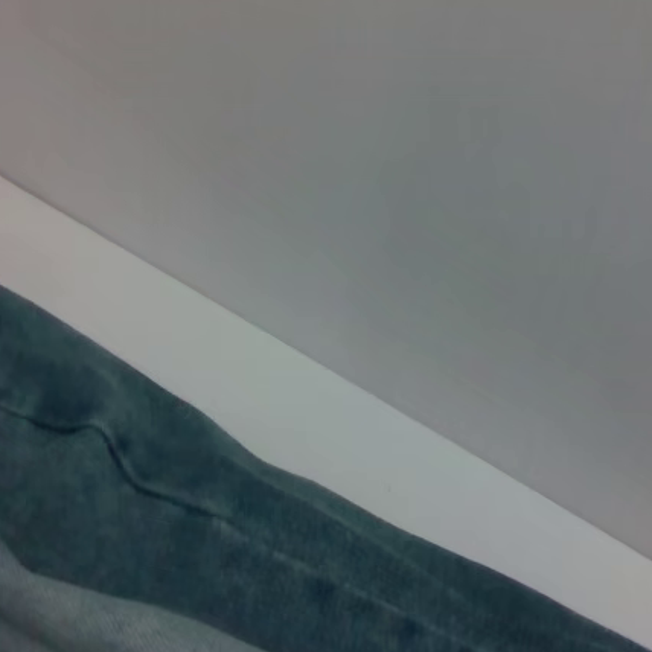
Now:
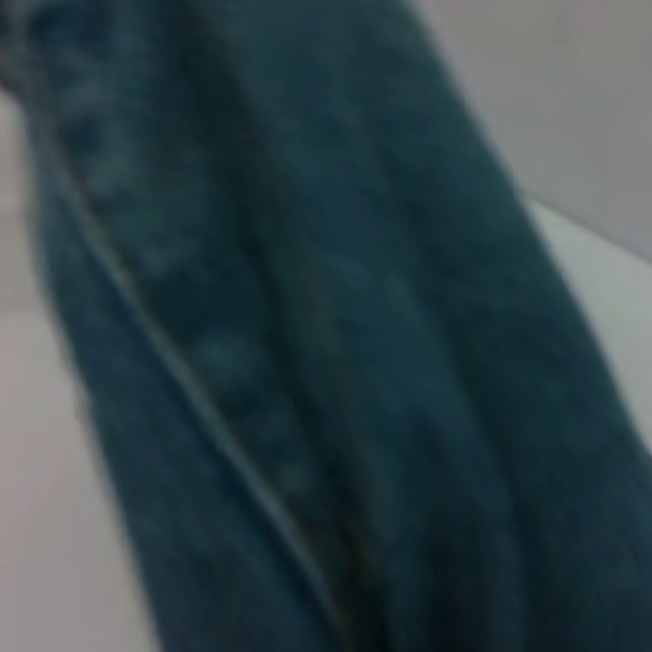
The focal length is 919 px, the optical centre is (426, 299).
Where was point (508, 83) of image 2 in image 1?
[34, 99]
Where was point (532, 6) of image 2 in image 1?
[50, 31]
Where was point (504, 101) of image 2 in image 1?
[32, 116]
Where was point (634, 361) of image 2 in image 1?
[110, 335]
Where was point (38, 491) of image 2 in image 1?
out of view
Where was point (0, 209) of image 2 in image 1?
out of view
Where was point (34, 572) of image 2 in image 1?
out of view
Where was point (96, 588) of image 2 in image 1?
out of view
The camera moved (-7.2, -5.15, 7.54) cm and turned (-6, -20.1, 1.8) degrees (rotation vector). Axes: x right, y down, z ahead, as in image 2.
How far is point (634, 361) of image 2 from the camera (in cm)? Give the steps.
Match in image 1: (110, 335)
Lens distortion: small
Without the rotation = (110, 335) rotated by (6, 20.1, -1.8) degrees = (444, 243)
Parallax in x = 444 − 634 = -190 px
Pixels from centre = 444 − 426 = 18 px
Depth = (focal length × move right − pixels from centre × move ahead) / parallax = (919 × (-7.2) − 18 × 7.54) / (-190) = (-6616.8 − 135.72) / (-190) = -6752.52 / (-190) = 35.5 cm
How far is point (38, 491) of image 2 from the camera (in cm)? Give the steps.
Match in image 1: out of view, so can't triangulate
Estimated depth ≈ 30.1 cm
